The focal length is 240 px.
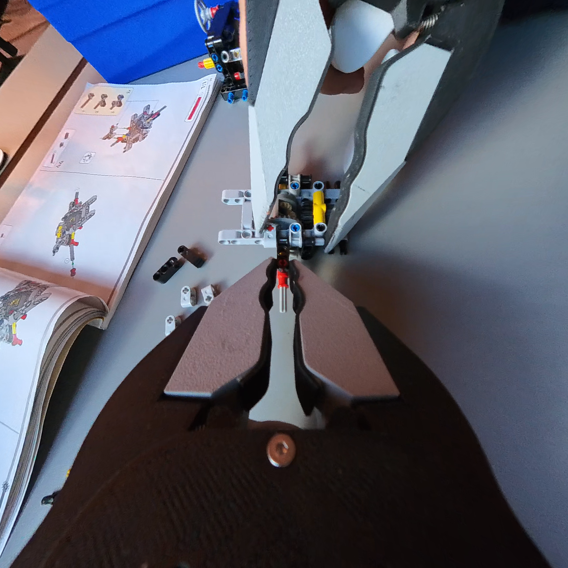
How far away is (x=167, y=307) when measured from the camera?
0.182 meters

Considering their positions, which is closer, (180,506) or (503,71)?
(180,506)

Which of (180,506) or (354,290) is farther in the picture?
(354,290)

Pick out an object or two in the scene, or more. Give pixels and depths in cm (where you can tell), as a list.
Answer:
- black link (282, 255)
- grey table (461, 276): 14.4 cm
- blue bin (123, 33): 25.6 cm
- open instruction booklet (101, 184): 24.0 cm

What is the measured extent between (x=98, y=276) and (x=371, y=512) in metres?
0.240

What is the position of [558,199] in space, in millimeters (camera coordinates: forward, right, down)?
(145, 167, -51)

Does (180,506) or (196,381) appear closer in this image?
(180,506)

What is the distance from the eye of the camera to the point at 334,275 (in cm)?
16.2

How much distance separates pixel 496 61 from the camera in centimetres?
18.7

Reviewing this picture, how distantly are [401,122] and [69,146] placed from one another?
1.165 feet

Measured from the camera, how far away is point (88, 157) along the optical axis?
0.855 feet

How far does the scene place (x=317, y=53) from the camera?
98 mm

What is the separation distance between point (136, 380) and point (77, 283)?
0.640 feet

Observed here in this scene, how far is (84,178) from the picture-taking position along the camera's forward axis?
24.9 centimetres

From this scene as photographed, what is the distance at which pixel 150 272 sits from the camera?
197 mm

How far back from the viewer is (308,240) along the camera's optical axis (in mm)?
151

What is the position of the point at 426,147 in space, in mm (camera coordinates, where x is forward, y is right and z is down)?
(177, 105, -101)

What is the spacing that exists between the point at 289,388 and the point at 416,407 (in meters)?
0.095
